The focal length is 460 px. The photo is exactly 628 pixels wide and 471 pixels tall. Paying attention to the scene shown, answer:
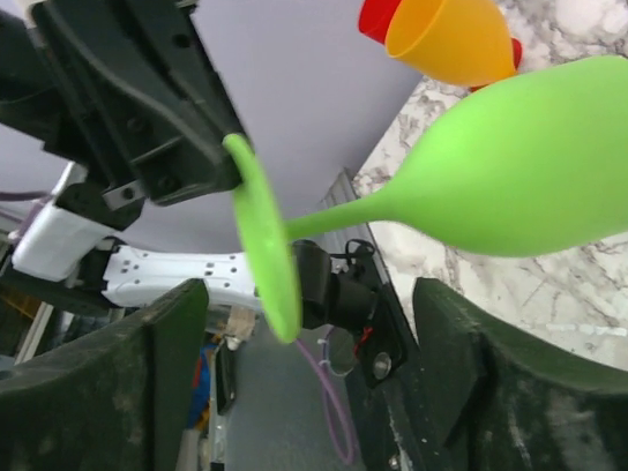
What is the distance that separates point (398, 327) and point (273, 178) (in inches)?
14.63

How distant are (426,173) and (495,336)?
8.7 centimetres

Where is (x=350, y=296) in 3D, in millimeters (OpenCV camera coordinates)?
(44, 72, 542)

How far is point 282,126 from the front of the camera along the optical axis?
28.40 inches

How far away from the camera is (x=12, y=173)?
0.703 m

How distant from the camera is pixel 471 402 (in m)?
0.086

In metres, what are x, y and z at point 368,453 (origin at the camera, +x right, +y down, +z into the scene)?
(0.060, 0.235, 0.490)

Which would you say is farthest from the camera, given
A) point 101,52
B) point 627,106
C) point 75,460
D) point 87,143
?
point 87,143

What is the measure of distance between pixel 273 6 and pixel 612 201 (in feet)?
1.825

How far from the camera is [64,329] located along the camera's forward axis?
7.095 feet

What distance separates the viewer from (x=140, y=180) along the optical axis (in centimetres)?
21.9

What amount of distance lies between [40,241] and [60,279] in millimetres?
82

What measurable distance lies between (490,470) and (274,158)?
2.322ft

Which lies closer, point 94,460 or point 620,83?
point 94,460

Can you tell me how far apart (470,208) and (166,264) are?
436 mm

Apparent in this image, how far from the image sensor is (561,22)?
446mm

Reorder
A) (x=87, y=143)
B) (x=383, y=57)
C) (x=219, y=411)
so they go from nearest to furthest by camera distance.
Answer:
(x=87, y=143), (x=383, y=57), (x=219, y=411)

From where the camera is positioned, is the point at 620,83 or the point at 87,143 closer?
the point at 620,83

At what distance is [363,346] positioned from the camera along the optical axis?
559mm

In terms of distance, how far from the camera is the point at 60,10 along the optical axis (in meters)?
0.191

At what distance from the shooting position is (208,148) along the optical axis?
166 millimetres

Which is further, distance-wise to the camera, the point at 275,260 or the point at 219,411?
the point at 219,411

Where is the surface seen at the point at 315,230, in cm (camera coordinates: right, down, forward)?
(0.1, -0.2, 16.4)
